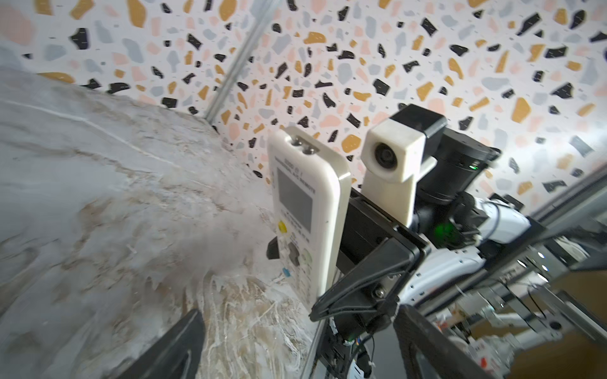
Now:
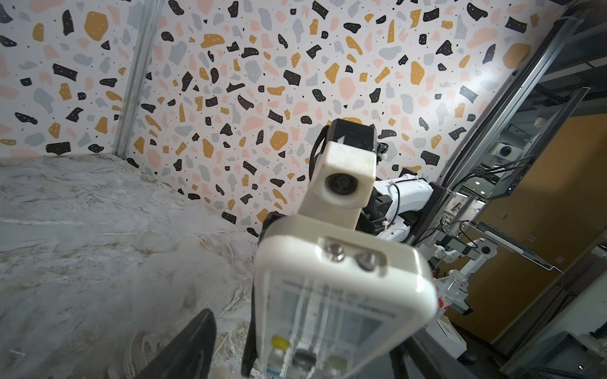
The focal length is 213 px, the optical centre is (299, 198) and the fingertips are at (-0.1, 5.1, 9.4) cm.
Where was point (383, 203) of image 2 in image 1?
[478, 216]
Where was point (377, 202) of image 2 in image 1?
[473, 214]
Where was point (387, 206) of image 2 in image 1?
[481, 221]
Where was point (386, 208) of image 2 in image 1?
[480, 223]
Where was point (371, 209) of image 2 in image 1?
[464, 219]
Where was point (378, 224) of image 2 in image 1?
[469, 237]
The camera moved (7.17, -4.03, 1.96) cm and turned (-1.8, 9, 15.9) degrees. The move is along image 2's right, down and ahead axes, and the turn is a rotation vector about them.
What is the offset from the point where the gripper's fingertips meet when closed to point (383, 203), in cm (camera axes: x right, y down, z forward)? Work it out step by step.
Match in image 1: (478, 216)
Lens distortion: small
Without the rotation = (478, 216) rotated by (1.8, -9, -15.9) degrees = (425, 168)
Disparity in x = 425 - 383 = 42 px
Pixels from centre = 425 - 299 = 126 px
Depth = (focal length * move right - pixels from centre * move ahead) / disparity = (213 * 7.17 - 126 * 1.96) / 42 = (1527.21 - 246.96) / 42 = 1280.25 / 42 = 30.5 cm
Right of the camera = (x - centre x) * depth / focal length = (383 - 299) * 30.5 / 213 = 12.0 cm
Down from the camera = (y - centre y) * depth / focal length = (203 - 198) * 30.5 / 213 = 0.7 cm
From the fingertips = (right, down, depth) - fingertips = (12.0, 0.7, 30.5) - (-0.1, 5.1, 9.4) = (12.1, -4.4, 21.1) cm
Would the fingertips close on that exact spot? no
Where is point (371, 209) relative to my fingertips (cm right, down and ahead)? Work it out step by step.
Match in image 1: (464, 219)
Lens distortion: small
Without the rotation = (464, 219) rotated by (1.8, -9, -15.9) degrees = (415, 173)
Disparity in x = 415 - 371 = 44 px
Pixels from centre = 415 - 299 = 116 px
Depth = (focal length * move right - pixels from centre * move ahead) / disparity = (213 * 7.17 - 116 * 1.96) / 44 = (1527.21 - 227.36) / 44 = 1299.85 / 44 = 29.5 cm
Right of the camera = (x - centre x) * depth / focal length = (371 - 299) * 29.5 / 213 = 10.0 cm
Down from the camera = (y - centre y) * depth / focal length = (209 - 198) * 29.5 / 213 = 1.5 cm
From the fingertips = (right, down, depth) - fingertips = (10.0, 1.5, 29.5) - (-0.1, 5.1, 9.4) = (10.1, -3.6, 20.1) cm
Would the fingertips close on that exact spot? no
